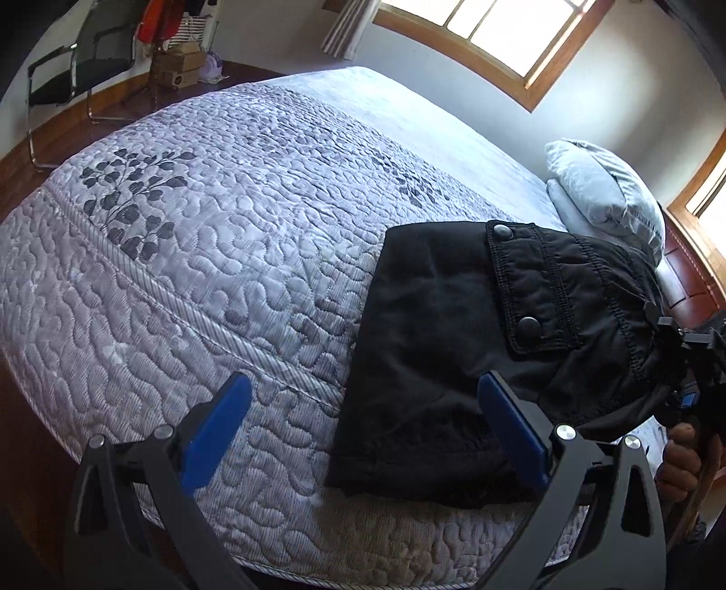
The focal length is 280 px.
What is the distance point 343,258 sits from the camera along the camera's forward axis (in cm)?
28.4

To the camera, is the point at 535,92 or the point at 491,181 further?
the point at 535,92

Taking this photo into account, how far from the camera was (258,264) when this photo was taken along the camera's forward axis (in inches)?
9.13

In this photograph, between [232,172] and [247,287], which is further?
[232,172]

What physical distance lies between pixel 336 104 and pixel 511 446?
2.640ft

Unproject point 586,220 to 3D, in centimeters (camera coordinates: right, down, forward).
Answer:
(94.0, -32.8, 86.6)

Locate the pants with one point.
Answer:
(436,363)

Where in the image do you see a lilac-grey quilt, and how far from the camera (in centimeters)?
(204, 272), 20.5 centimeters

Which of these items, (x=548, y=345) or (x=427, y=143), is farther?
(x=427, y=143)

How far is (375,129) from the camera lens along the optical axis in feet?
2.04

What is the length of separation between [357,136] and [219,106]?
29.2cm

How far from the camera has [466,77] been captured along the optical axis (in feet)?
4.47

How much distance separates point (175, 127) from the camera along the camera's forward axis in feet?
0.98

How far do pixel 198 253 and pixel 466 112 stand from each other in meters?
2.03

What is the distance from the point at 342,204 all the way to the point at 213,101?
390 millimetres

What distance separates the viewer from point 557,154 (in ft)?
3.47

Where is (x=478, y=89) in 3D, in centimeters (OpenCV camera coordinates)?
(78.5, -144.0, 139.7)

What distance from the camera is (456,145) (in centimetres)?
86.7

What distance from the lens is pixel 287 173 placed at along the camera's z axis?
1.084 feet
